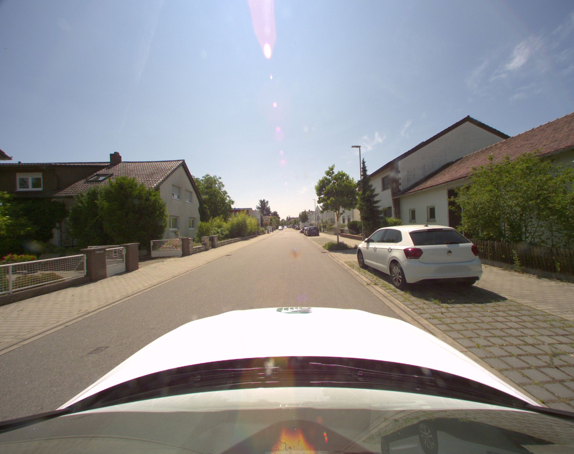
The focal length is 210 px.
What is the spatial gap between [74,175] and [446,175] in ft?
89.1

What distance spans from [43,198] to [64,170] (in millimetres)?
2707

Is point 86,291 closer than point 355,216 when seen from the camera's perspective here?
Yes

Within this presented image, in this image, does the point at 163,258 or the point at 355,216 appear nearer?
the point at 163,258

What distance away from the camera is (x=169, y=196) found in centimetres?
1892

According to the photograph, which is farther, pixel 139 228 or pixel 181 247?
pixel 139 228

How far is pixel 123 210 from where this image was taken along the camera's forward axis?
12597 mm

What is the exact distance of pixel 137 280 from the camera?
265 inches

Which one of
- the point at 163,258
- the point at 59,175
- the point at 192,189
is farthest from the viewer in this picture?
the point at 192,189

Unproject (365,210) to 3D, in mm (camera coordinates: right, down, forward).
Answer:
(5750, -1155, 16487)

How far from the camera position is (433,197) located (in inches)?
543

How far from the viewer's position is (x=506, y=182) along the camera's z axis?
6.08m

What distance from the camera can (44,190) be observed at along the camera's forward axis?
1555cm

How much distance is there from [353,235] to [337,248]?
901 cm

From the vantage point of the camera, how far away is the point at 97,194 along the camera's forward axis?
13.0m

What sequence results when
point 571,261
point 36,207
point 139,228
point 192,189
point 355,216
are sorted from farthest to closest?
point 355,216
point 192,189
point 36,207
point 139,228
point 571,261

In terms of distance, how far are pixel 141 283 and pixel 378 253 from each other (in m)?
6.99

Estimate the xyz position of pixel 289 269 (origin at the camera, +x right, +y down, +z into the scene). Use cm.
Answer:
(-6, 150, 739)

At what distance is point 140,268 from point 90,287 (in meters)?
2.76

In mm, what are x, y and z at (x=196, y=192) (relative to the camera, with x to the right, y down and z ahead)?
(-10852, -3696, 24611)

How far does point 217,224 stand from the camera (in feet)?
87.0

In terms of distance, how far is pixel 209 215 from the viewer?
88.3 feet

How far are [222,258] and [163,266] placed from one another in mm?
2767
